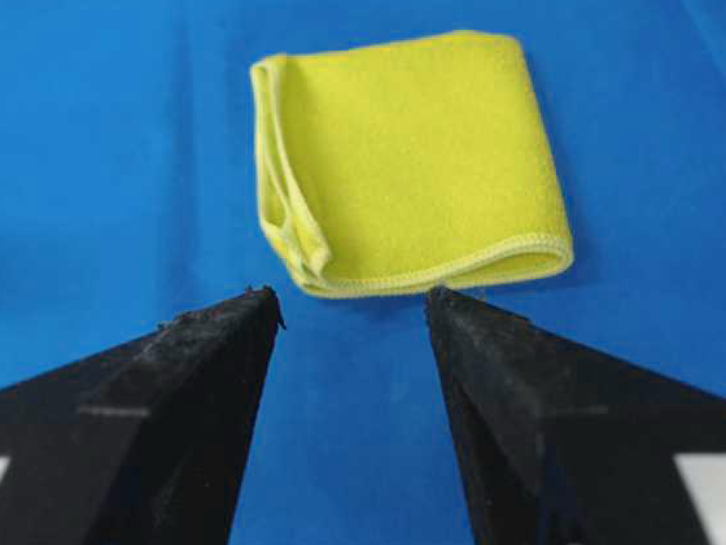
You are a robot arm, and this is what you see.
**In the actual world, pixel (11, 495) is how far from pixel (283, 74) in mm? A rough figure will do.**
375 millimetres

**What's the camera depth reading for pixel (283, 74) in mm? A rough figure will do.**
432 millimetres

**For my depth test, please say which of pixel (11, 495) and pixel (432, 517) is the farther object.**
pixel (432, 517)

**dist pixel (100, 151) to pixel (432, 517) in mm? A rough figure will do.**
265 millimetres

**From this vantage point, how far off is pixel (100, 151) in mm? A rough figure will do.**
451 millimetres

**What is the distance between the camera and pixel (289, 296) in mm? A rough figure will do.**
383 millimetres

